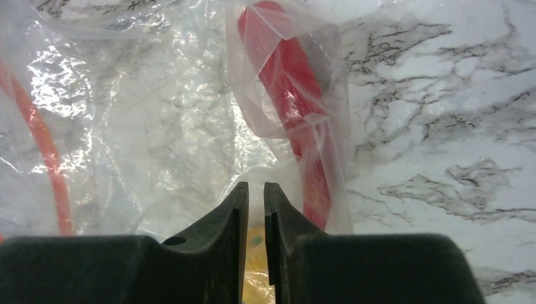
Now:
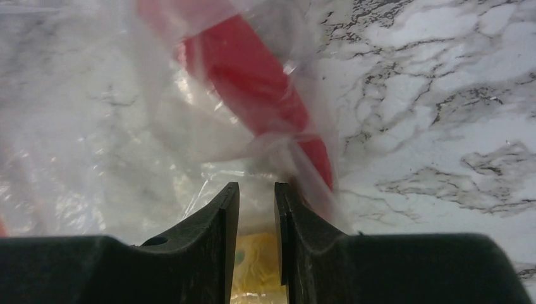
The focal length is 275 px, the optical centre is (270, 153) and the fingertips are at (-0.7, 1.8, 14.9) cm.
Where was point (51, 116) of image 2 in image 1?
[126, 112]
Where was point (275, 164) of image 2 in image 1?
[298, 164]
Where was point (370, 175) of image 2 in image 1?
[374, 179]
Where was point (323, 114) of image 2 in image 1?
[339, 125]
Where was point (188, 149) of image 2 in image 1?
[229, 146]
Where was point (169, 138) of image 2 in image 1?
[215, 137]
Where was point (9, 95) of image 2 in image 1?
[97, 94]
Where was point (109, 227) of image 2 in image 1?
[146, 211]
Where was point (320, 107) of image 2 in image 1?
[338, 120]
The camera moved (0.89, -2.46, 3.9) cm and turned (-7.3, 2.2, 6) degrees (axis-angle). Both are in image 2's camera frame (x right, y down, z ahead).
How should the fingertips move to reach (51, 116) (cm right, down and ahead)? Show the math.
In image 1: (126, 112)
Lens distortion: small
Without the rotation = (126, 112) rotated by (7.3, -2.2, -6) degrees = (103, 91)
Parallax in x = 103 − 51 = 52 px
Pixels from centre = 103 − 270 = -167 px
Depth = (focal length × move right − pixels from centre × move ahead) / parallax = (275 × 0.89 − (-167) × 3.9) / 52 = (244.75 − (-651.3)) / 52 = 896.05 / 52 = 17.2 cm
Right of the camera ≈ -13.9 cm
Down from the camera ≈ -2.4 cm
From the fingertips = (right, down, depth) − fingertips = (-13.9, -2.4, 17.2) − (-0.7, 1.8, 14.9) = (-13.2, -4.2, 2.3) cm
If I closed now, would that point be between the fingertips? no
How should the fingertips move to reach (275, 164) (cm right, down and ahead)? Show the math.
In image 1: (298, 164)
Lens distortion: small
Without the rotation = (298, 164) rotated by (7.3, -2.2, -6) degrees = (287, 127)
Parallax in y = 127 − 164 = -37 px
Pixels from centre = 127 − 153 = -26 px
Depth = (focal length × move down − pixels from centre × move ahead) / parallax = (275 × (-2.46) − (-26) × 3.9) / (-37) = (-676.5 − (-101.4)) / (-37) = -575.1 / (-37) = 15.5 cm
Right of the camera = (x − centre x) × depth / focal length = (275 − 270) × 15.5 / 275 = 0.3 cm
Down from the camera = (y − centre y) × depth / focal length = (164 − 153) × 15.5 / 275 = 0.6 cm
From the fingertips = (right, down, depth) − fingertips = (0.3, 0.6, 15.5) − (-0.7, 1.8, 14.9) = (1.0, -1.2, 0.6) cm
If I closed now, would that point be between the fingertips? maybe
